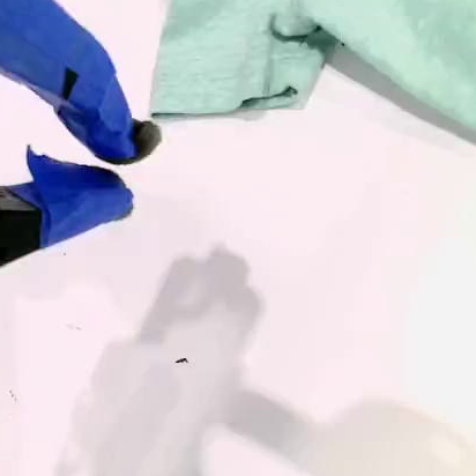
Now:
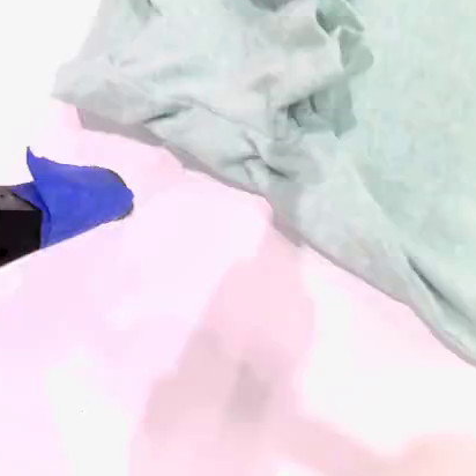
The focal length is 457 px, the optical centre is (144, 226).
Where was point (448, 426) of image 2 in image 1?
[460, 348]
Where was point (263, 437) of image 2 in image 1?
[258, 320]
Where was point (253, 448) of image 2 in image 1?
[243, 329]
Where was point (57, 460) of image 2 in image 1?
[42, 300]
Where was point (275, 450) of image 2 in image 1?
[265, 334]
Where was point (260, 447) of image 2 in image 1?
[251, 329]
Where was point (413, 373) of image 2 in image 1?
[441, 288]
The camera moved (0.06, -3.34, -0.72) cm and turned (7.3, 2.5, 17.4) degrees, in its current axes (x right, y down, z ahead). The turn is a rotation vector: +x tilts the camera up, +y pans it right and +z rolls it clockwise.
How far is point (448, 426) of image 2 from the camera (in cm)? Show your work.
Match in image 1: (460, 348)
Lens distortion: too large to triangulate
Depth by eye: about 12.1 cm
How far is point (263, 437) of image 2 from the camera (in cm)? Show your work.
Match in image 1: (258, 320)
Lens distortion: small
Corrected for the turn = (258, 320) rotated by (-7.3, -2.5, -17.4) degrees = (272, 344)
Disparity in y = 344 - 437 = -93 px
Pixels from centre = 344 - 226 = 118 px
Depth = (focal length * move down - pixels from centre * move ahead) / disparity = (457 * (-3.34) - 118 * (-0.72)) / (-93) = (-1526.38 - (-84.96)) / (-93) = -1441.42 / (-93) = 15.5 cm
